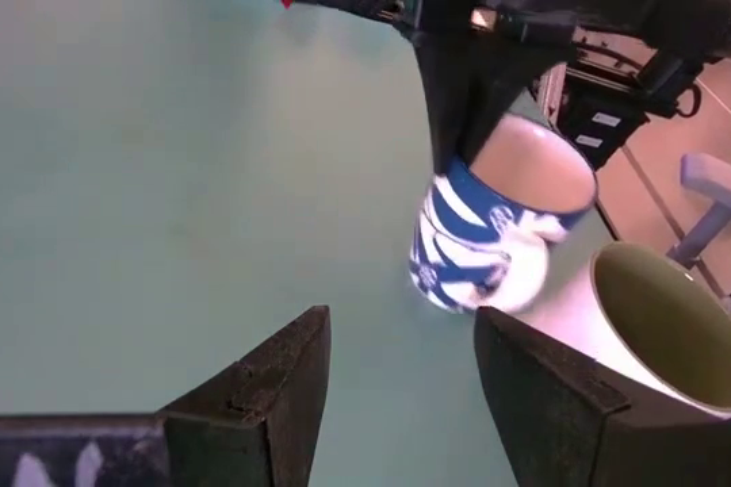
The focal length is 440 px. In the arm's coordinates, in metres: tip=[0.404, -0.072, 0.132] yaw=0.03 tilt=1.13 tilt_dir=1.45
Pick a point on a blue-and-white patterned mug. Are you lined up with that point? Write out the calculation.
Blue-and-white patterned mug: at (505, 207)
Spot straight below the gripper: (296, 477)
Offset right in the picture ≈ 0.064 m
Offset up in the picture ≈ 0.090 m
Picture right, in the arm's axes = (cos(yaw), sin(yaw)) = (cos(0.03), sin(0.03)) = (1.000, 0.030)
Picture up, in the arm's axes = (-sin(yaw), cos(yaw)) = (-0.030, 1.000)
Move = offset right * picture right + offset up * picture up = 0.064 * (1.000, 0.030) + 0.090 * (-0.030, 1.000) = (0.061, 0.092) m
Goal = tip + move = (0.404, -0.072) + (0.061, 0.092) = (0.465, 0.020) m
Distance to move = sqrt(0.061^2 + 0.092^2) = 0.110 m
Lined up (within 0.02 m)? 0.110 >= 0.02, so no
